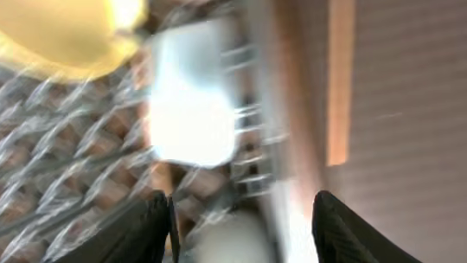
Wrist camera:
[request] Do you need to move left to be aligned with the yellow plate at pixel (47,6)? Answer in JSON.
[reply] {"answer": true}
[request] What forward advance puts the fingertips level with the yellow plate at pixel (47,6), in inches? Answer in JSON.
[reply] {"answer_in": 7.0}
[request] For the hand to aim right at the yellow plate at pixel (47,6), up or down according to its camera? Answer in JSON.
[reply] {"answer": "up"}
